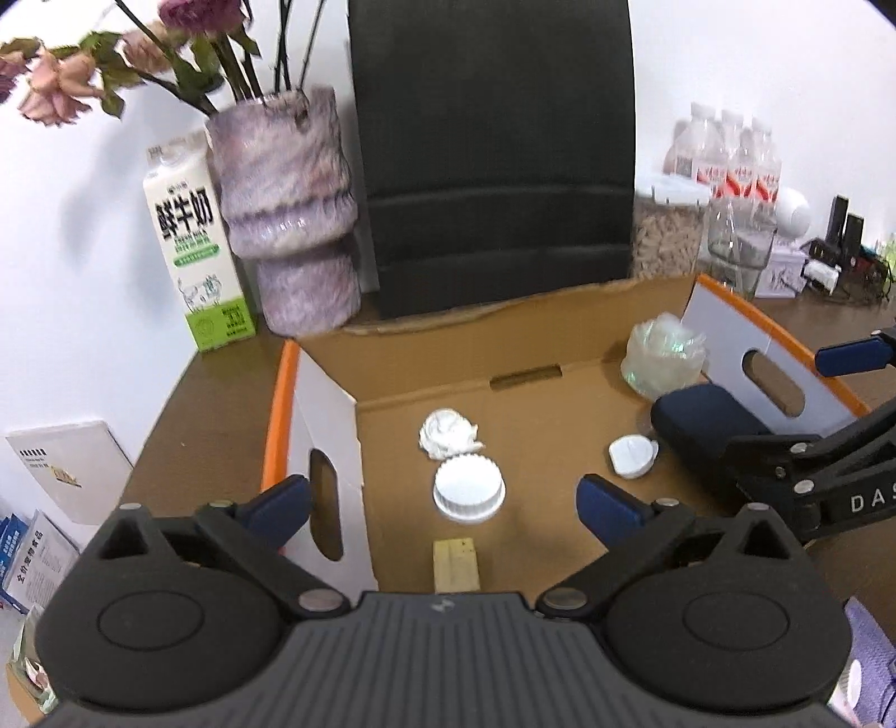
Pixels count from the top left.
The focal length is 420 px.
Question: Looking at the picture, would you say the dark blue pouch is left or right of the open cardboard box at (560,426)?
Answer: right

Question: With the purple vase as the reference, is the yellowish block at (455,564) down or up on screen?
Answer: down

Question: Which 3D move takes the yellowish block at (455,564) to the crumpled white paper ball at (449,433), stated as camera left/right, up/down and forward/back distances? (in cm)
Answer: 0.2 to the left, then 5.7 up, then 6.9 forward

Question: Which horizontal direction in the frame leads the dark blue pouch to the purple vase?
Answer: left

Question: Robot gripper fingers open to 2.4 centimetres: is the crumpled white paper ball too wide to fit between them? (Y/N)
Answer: Y

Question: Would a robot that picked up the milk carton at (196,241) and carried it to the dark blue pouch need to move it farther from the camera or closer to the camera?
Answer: closer

